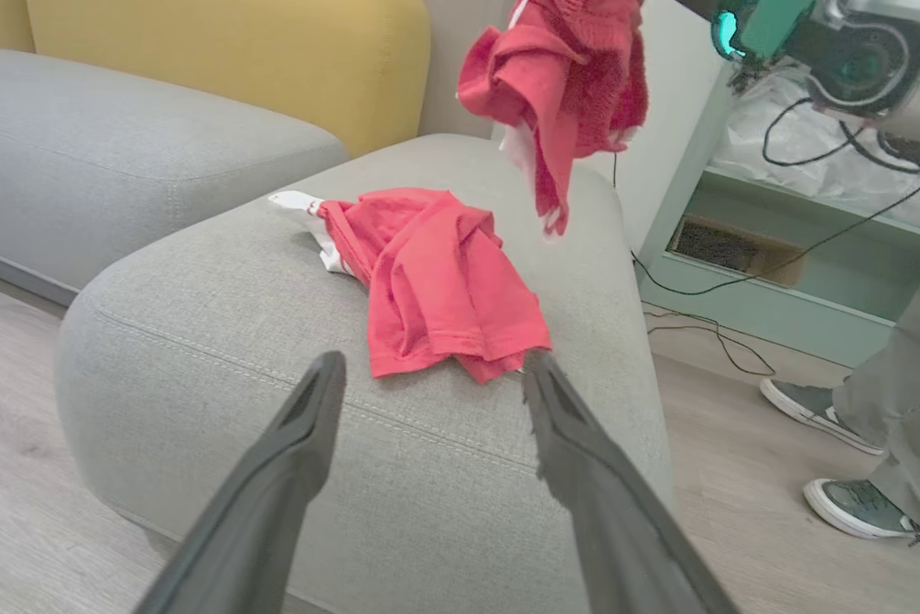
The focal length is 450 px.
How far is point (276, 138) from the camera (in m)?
0.861
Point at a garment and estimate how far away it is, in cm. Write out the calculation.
Pixel: (453, 307)
Edge pixels: (369, 303), (506, 257)
Span in the image = √((506 - 369)² + (303 - 257)²) = 145 px
Physical span ≈ 11.8 cm
Distance from the camera = focal length · physical span / span in the image = 450 · 11.8 / 145 = 36.6 cm
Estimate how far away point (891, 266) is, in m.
1.226
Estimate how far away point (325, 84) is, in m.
1.049
